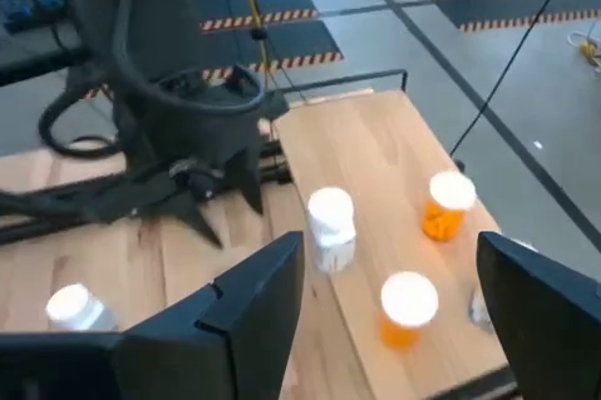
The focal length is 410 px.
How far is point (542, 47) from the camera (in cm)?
266.3
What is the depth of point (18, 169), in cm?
64.6
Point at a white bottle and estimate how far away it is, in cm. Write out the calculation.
Position in the image: (330, 207)
Opposite edges: (312, 231), (354, 227)
Apparent span = sqrt((354 - 312)^2 + (231 - 227)^2) = 42 px
Actual span: about 3.7 cm
Distance from the camera = focal length * actual span / apparent span = 410 * 3.7 / 42 = 36.1 cm
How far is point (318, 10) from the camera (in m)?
2.770
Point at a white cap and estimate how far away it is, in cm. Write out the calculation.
Position in the image: (408, 289)
Opposite edges: (382, 300), (438, 300)
Apparent span = 438 - 382 = 56 px
Actual span: about 4.4 cm
Distance from the camera = focal length * actual span / apparent span = 410 * 4.4 / 56 = 32.2 cm
